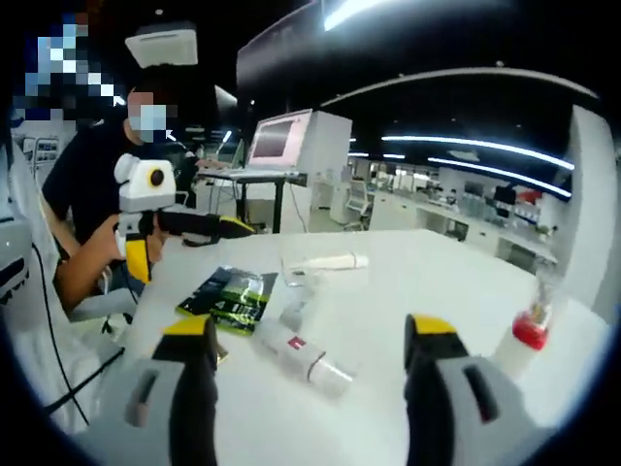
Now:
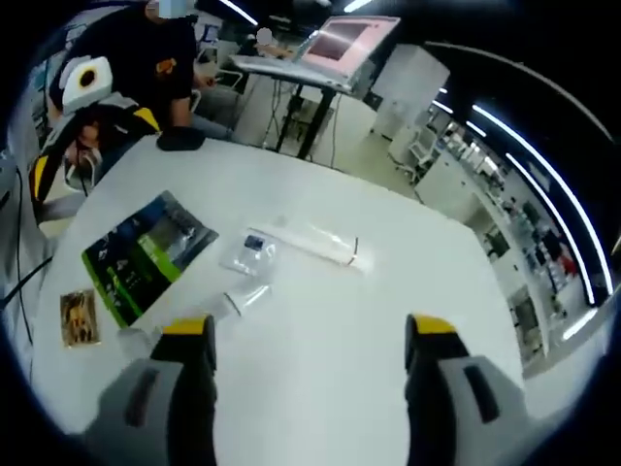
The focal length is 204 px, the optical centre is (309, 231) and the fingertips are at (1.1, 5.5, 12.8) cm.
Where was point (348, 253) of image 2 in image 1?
[352, 262]
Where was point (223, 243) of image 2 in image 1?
[282, 276]
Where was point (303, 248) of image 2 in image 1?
[326, 267]
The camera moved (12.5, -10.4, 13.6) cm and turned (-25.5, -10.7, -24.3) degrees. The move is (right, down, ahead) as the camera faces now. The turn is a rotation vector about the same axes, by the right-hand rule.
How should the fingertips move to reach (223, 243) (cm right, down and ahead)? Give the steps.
Match in image 1: (282, 276)
Lens distortion: small
Corrected for the turn = (282, 276) rotated by (25.5, 10.7, 24.3) degrees = (323, 179)
Shift in x = 323 − 223 = 100 px
Pixels from centre = 323 − 309 = 14 px
Depth = (focal length × move right − pixels from centre × move ahead) / shift = (204 × 12.5 − 14 × 13.6) / 100 = (2550 − 190.4) / 100 = 2359.6 / 100 = 23.6 cm
Right of the camera ≈ -10.6 cm
Down from the camera ≈ 1.5 cm
From the fingertips = (right, down, depth) − fingertips = (-10.6, 1.5, 23.6) − (1.1, 5.5, 12.8) = (-11.7, -4.0, 10.8) cm
Between the fingers? no
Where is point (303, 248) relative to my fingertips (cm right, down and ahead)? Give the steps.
Match in image 1: (326, 267)
Lens distortion: small
Corrected for the turn = (326, 267) rotated by (25.5, 10.7, 24.3) degrees = (368, 189)
Shift in x = 368 − 303 = 65 px
Pixels from centre = 368 − 309 = 59 px
Depth = (focal length × move right − pixels from centre × move ahead) / shift = (204 × 12.5 − 59 × 13.6) / 65 = (2550 − 802.4) / 65 = 1747.6 / 65 = 26.9 cm
Right of the camera = (x − centre x) × depth / focal length = (303 − 309) × 26.9 / 204 = -0.8 cm
Down from the camera = (y − centre y) × depth / focal length = (248 − 231) × 26.9 / 204 = 2.2 cm
From the fingertips = (right, down, depth) − fingertips = (-0.8, 2.2, 26.9) − (1.1, 5.5, 12.8) = (-1.9, -3.3, 14.1) cm
Between the fingers? no
